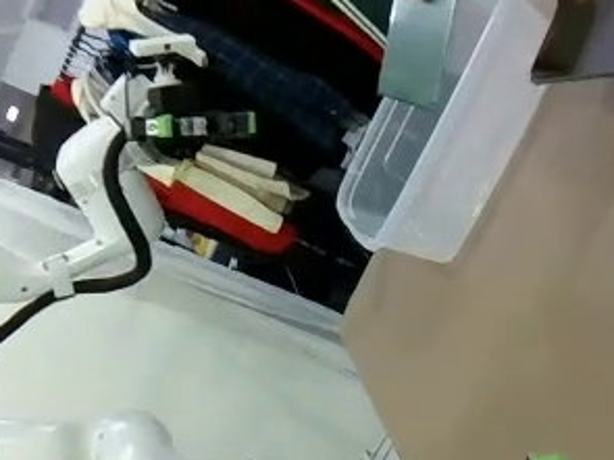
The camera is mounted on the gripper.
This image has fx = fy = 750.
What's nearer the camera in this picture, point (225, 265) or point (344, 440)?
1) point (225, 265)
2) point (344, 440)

2

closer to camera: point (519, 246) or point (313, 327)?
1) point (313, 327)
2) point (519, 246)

2

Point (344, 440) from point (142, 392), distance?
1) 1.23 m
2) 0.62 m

2

